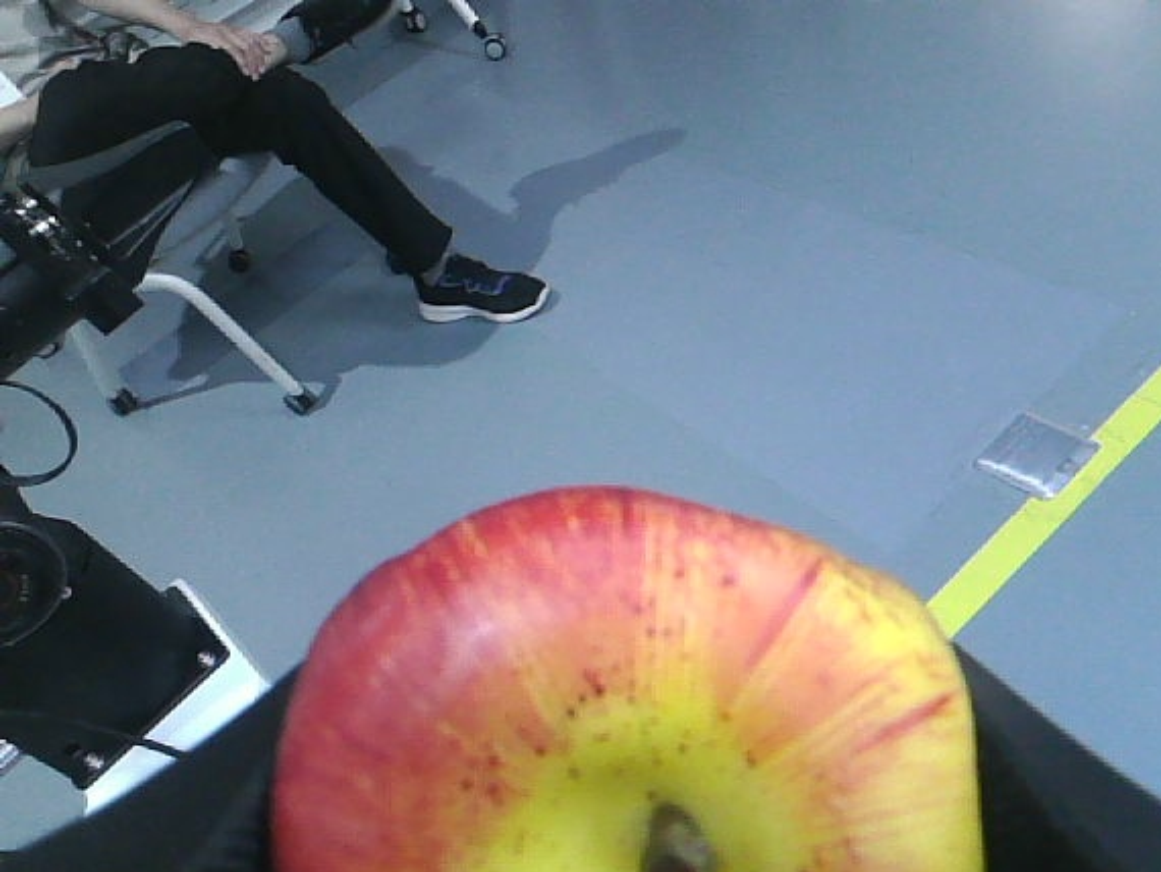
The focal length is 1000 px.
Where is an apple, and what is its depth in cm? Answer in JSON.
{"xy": [618, 732], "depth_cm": 9.0}
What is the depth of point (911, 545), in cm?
137.6
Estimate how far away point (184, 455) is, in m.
2.09
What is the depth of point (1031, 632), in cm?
123.5
